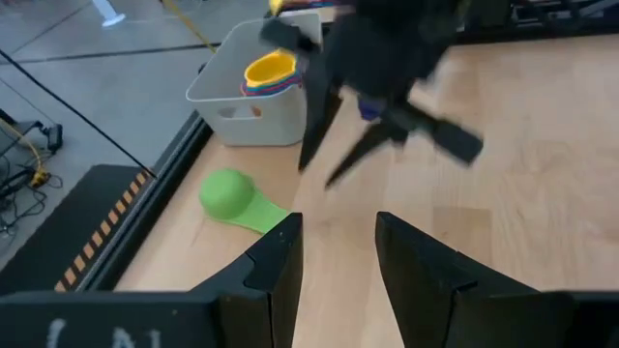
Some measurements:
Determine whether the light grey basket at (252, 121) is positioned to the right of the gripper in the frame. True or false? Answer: False
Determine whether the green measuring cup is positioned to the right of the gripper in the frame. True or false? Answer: False
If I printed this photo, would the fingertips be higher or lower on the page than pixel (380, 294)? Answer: Higher
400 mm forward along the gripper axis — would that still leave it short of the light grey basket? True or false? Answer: False
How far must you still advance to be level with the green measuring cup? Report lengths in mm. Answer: Roughly 207 mm
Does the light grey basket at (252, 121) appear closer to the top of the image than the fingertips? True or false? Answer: True
